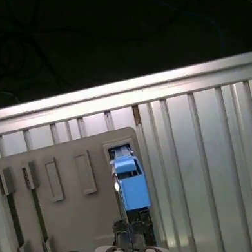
closer to camera: the table at (210, 142) or the disk at (130, 182)? disk
Based on this photo, what's the distance between the table at (210, 142) and the disk at (130, 182)? Use centimetres. 20.3
Is the grey holder at (82, 228) less than 20 cm away from where the picture was taken? Reply YES or NO. NO
More than 20 cm between the camera and the point at (123, 100)? Reply YES or NO. YES
camera distance: the point at (57, 185) less than the point at (237, 0)? Reply YES or NO. YES
Which of these is closer to the viewer: the point at (211, 10) or the point at (160, 244)? point at (160, 244)
